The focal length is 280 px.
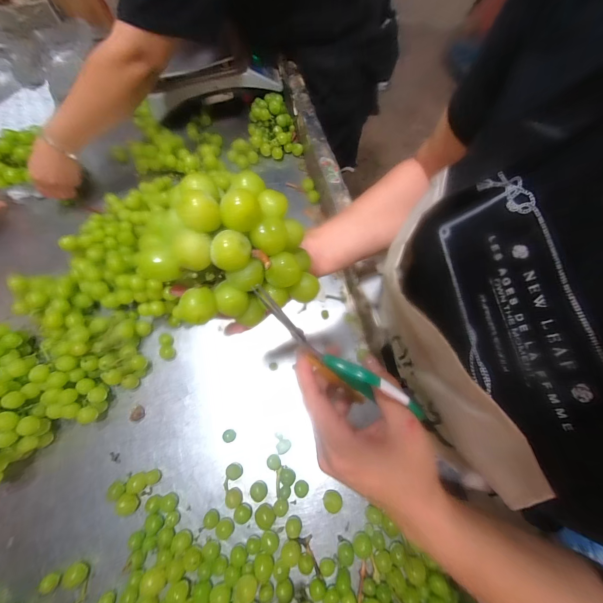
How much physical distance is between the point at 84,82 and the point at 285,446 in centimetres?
67.9

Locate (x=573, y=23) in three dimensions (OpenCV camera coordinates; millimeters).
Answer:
(139, -142, 141)

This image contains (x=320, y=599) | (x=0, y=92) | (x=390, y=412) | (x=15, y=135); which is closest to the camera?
(x=390, y=412)

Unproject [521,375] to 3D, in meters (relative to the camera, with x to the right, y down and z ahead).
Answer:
(0.130, 0.043, 0.163)

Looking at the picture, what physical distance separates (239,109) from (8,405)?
30.69 inches

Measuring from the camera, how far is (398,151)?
1.768 metres

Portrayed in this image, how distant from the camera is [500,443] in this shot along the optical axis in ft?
0.515

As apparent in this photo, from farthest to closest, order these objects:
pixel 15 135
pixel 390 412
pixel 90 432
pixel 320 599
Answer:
pixel 15 135
pixel 90 432
pixel 320 599
pixel 390 412

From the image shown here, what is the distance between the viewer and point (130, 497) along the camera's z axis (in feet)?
1.340

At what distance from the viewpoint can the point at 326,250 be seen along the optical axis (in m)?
0.308

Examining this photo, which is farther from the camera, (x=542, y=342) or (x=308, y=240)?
(x=308, y=240)

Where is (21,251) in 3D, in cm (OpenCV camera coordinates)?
(-66.7, -11.8, 65.8)

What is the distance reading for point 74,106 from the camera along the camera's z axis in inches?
18.88

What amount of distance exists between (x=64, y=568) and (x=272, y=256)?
0.539 meters

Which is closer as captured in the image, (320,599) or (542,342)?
(542,342)

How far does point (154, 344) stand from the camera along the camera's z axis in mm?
504

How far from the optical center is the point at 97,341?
1.543 feet

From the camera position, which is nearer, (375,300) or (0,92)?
(375,300)

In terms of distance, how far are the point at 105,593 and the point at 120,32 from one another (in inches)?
31.84

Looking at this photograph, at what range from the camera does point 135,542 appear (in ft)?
1.271

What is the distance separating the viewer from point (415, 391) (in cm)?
25.0

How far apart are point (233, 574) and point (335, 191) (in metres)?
0.604

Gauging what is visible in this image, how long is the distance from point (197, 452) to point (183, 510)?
0.075 metres
